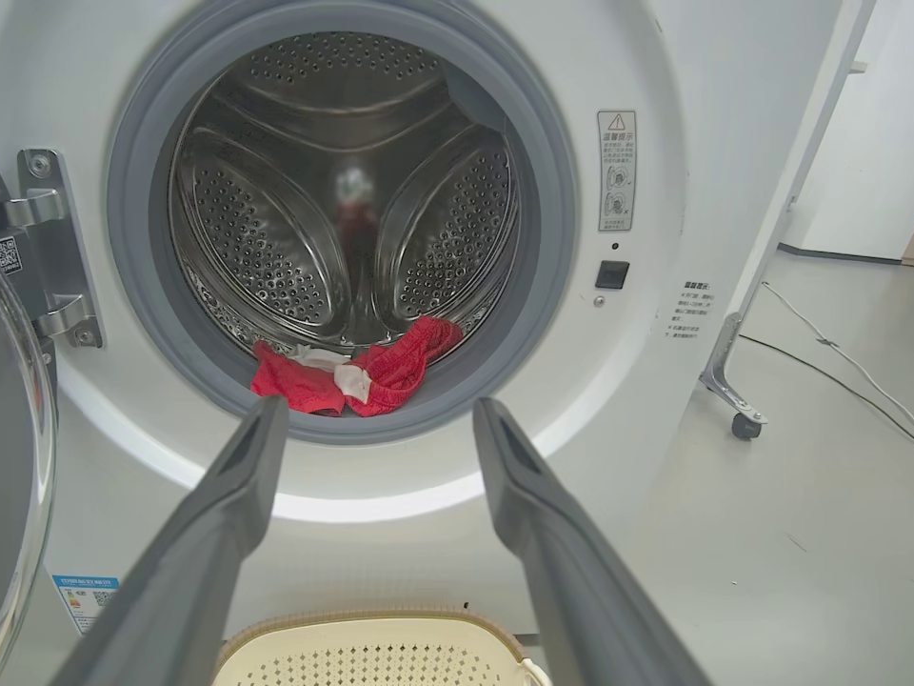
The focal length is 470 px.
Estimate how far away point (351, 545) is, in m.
0.49
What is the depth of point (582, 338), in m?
0.38
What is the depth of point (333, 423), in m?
0.42
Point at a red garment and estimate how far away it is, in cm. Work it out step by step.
Location: (288, 379)
Endpoints: (259, 367), (343, 407)
Size in pixels = √((343 − 259)² + (407 − 367)²) = 93 px
True size ≈ 8.2 cm
Depth = focal length × true size / size in pixels = 470 × 8.2 / 93 = 41.4 cm
